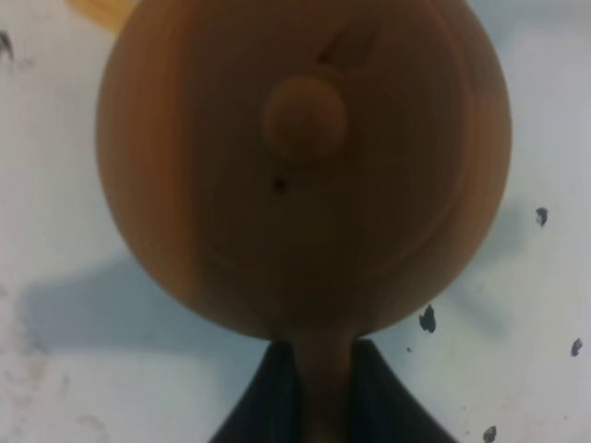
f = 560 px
From where this photo was taken, how far away is pixel (136, 301), in inches?

Approximately 7.2 inches.

From where this photo was taken, how far away is pixel (102, 35), in inches?

Approximately 6.6 inches.

From where this photo was taken, how far away is the teapot located at (303, 165), in inches?

Approximately 5.9 inches.

From where this photo was taken, how far away is pixel (543, 113), in inches?

Approximately 9.5 inches.

From where this photo was taken, how far away is pixel (71, 224), in inches?

Approximately 6.7 inches.

From where this photo was taken, how far away is pixel (48, 17), in inches?

Approximately 6.3 inches.

